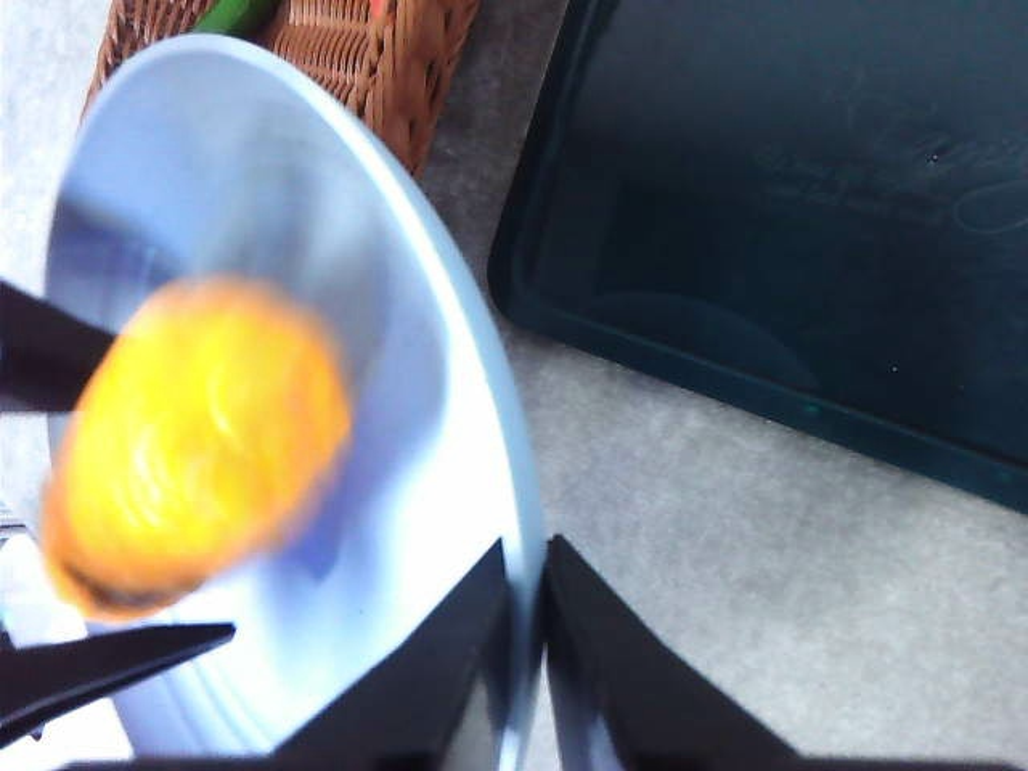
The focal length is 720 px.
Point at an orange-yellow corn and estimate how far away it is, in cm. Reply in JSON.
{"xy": [203, 434], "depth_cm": 14.6}
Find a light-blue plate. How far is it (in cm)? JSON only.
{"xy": [322, 209], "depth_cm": 15.2}
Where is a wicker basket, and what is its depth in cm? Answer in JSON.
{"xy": [371, 47], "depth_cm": 24.1}
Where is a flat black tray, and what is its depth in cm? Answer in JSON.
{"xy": [805, 209], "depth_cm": 21.4}
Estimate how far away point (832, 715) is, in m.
0.202
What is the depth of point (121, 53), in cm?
33.7
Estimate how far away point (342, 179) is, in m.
0.142
